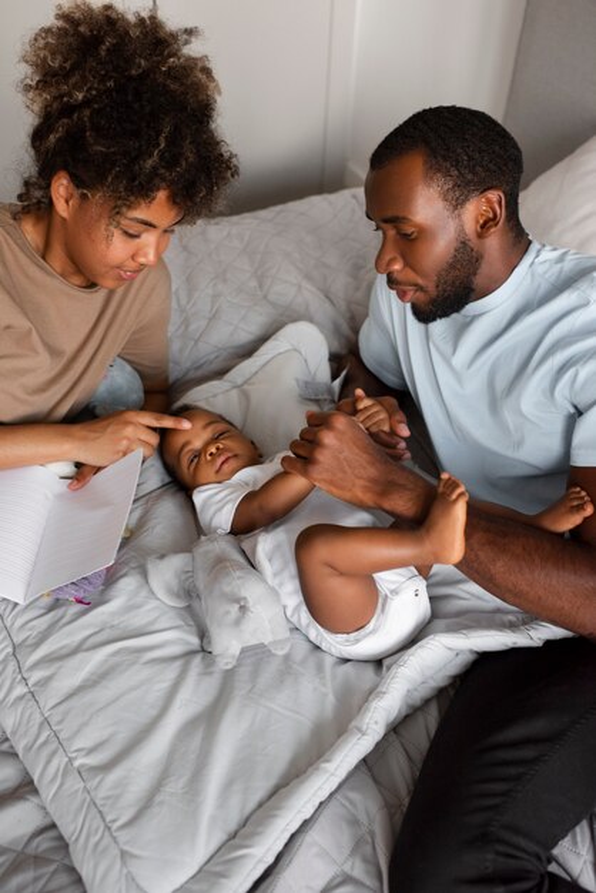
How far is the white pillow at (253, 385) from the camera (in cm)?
174.8
